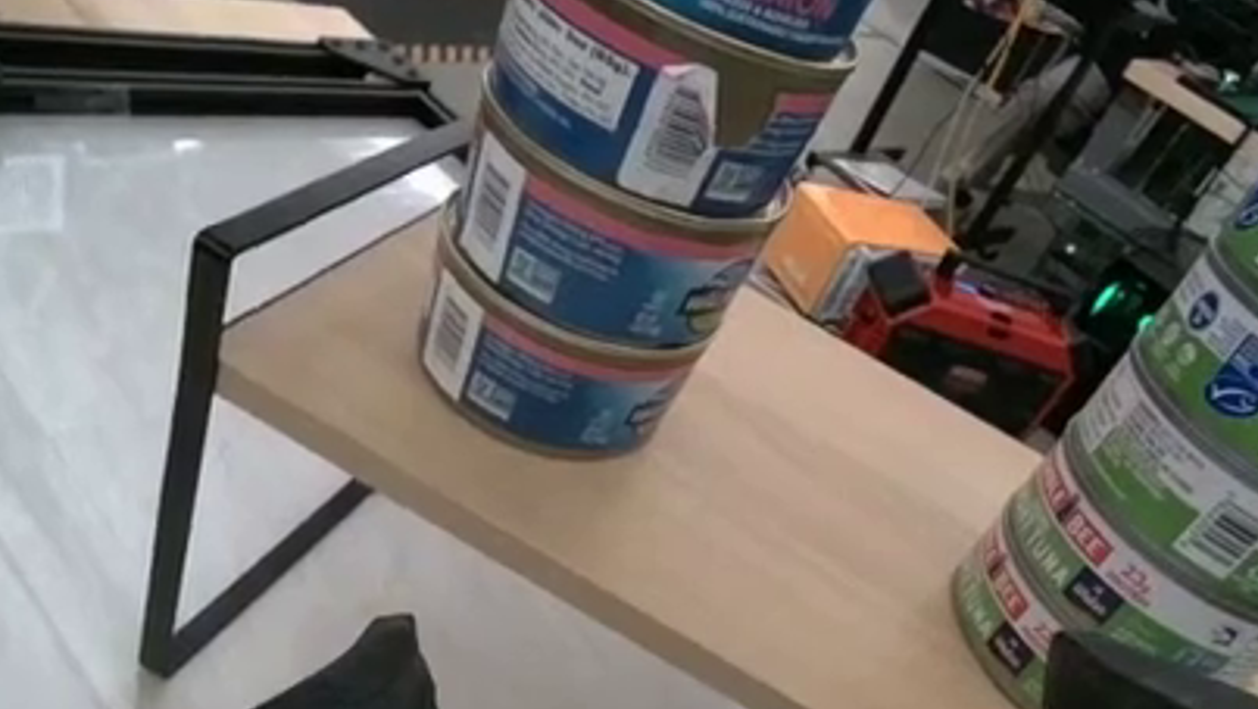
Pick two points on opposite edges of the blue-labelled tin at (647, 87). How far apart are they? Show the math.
Physical size ≈ 7.5 cm
Edge pixels: (502, 29), (802, 151)
Size in pixels = √((802 - 502)² + (151 - 29)²) = 324 px
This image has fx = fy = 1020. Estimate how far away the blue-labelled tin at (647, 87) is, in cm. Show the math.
Depth = focal length · physical size / size in pixels = 1020 · 7.5 / 324 = 23.6 cm
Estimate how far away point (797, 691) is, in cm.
27.0
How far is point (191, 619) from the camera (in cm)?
37.7
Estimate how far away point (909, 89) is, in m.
3.371
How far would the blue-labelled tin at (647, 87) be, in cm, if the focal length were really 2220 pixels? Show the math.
Depth = focal length · physical size / size in pixels = 2220 · 7.5 / 324 = 51.4 cm
